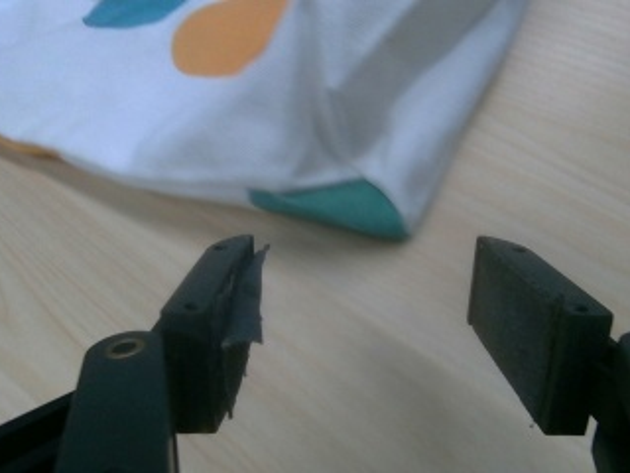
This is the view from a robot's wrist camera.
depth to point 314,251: 16.5 cm
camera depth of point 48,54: 22.1 cm
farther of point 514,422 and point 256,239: point 256,239
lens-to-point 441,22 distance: 20.6 cm
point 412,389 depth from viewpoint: 13.8 cm
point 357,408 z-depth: 13.6 cm
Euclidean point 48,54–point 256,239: 15.7 cm
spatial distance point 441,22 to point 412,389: 17.0 cm
